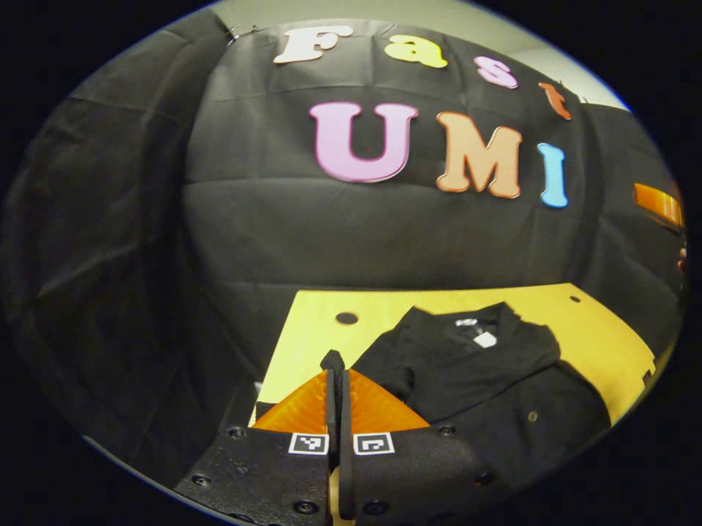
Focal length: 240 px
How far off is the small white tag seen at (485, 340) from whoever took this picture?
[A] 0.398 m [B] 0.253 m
A
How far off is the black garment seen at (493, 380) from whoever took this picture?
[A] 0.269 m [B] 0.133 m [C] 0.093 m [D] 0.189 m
A
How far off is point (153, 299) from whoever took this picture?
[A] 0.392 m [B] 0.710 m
A
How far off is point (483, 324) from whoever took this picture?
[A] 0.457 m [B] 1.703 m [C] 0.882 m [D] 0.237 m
A
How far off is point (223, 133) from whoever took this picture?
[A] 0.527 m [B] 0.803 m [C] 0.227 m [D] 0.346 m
A
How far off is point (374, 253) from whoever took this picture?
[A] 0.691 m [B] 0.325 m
A
